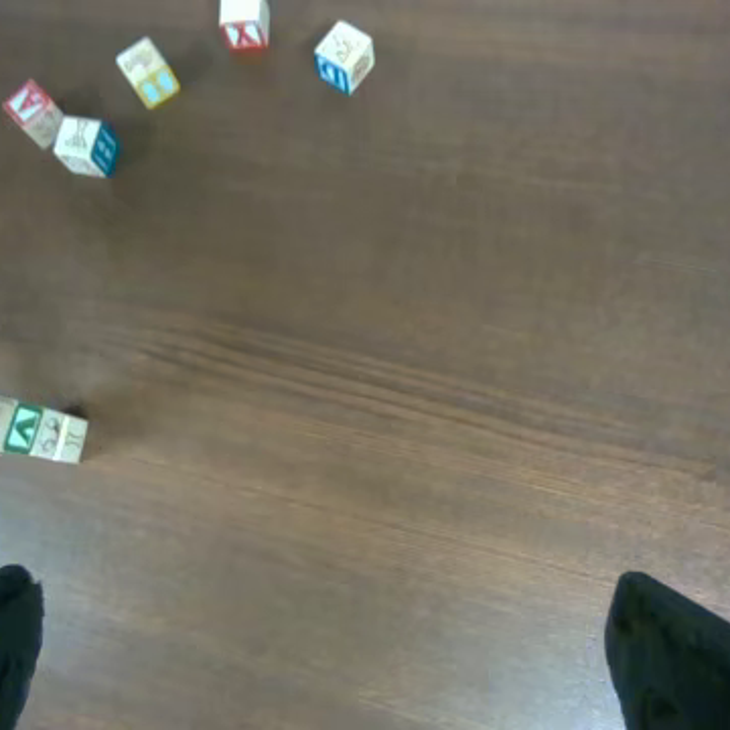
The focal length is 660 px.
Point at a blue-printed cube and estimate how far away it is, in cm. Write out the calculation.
Position in the image: (86, 149)
Edges: (81, 172), (91, 120)
Size in the image = √((91 − 81)² + (172 − 120)²) = 53 px
Physical size ≈ 3.8 cm
Depth = focal length × physical size ÷ size in the image = 660 × 3.8 ÷ 53 = 47.3 cm
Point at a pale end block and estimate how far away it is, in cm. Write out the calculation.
Position in the image: (347, 51)
Edges: (321, 41), (368, 73)
Size in the image = √((368 − 321)² + (73 − 41)²) = 57 px
Physical size ≈ 4.1 cm
Depth = focal length × physical size ÷ size in the image = 660 × 4.1 ÷ 57 = 47.5 cm
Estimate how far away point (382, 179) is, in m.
0.47
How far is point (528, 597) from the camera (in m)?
0.40
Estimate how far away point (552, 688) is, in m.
0.39
